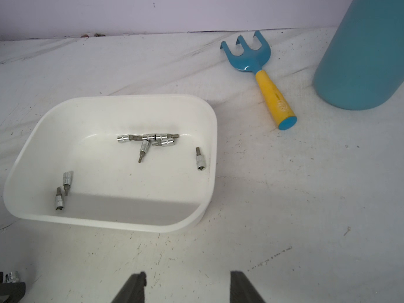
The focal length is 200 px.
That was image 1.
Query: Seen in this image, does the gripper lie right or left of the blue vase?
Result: left
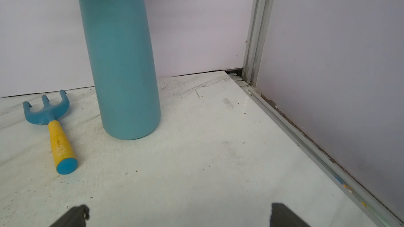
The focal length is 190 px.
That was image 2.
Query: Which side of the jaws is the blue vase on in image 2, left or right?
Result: left
